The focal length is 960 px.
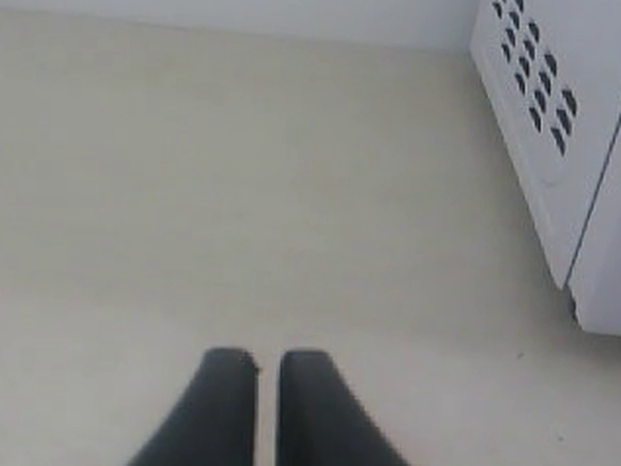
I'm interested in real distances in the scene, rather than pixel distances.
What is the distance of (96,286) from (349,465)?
331 mm

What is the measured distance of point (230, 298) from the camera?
40.8 cm

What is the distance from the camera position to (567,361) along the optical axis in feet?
1.309

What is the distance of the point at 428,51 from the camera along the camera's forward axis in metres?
0.626

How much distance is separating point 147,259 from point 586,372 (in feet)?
0.623

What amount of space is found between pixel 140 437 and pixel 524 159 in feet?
0.767

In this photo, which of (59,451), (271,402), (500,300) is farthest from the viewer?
(500,300)

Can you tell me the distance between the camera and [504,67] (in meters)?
0.518

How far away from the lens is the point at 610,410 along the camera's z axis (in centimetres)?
37.9

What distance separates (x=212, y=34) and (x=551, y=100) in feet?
0.852

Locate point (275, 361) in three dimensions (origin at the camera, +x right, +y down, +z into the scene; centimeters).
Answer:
(-0.4, 1.5, 11.1)

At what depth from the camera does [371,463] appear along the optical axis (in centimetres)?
8.8

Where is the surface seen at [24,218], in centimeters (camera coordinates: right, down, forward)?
(-13.1, -0.7, 43.7)

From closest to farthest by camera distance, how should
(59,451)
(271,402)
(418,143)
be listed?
1. (271,402)
2. (59,451)
3. (418,143)

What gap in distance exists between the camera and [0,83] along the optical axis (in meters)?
0.534

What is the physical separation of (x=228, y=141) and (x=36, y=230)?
0.122 metres

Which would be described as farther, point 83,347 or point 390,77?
point 390,77

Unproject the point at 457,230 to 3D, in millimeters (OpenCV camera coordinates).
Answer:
(71, -2, 467)

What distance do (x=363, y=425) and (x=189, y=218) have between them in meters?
0.362

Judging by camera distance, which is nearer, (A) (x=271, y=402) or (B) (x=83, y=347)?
(A) (x=271, y=402)

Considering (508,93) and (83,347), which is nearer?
(83,347)

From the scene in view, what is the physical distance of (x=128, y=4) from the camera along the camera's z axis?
1.958 feet

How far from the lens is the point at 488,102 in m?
0.575
